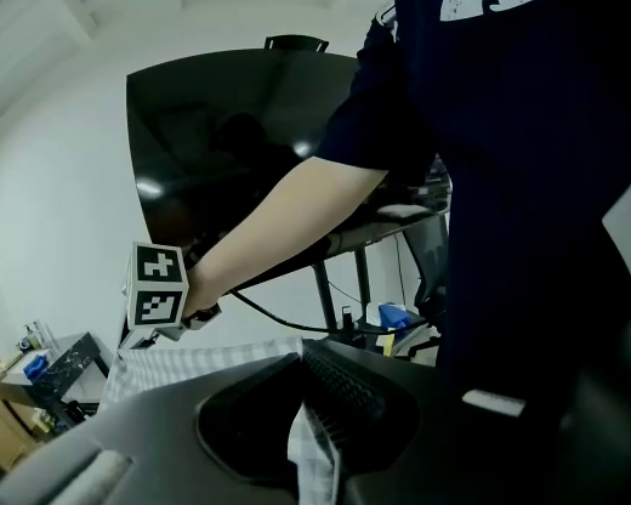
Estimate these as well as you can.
Weighing point (x=385, y=267) against point (x=146, y=152) for camera distance, the nearer is point (x=146, y=152).
The camera sees point (x=328, y=283) at a depth of 738 millimeters.
Looking through the camera, point (x=166, y=248) is about 189 millimeters away.
From the viewpoint of this photo, point (x=188, y=120) is 340 millimeters away.
The z-distance from the camera to point (x=403, y=282) is 1297 millimeters.
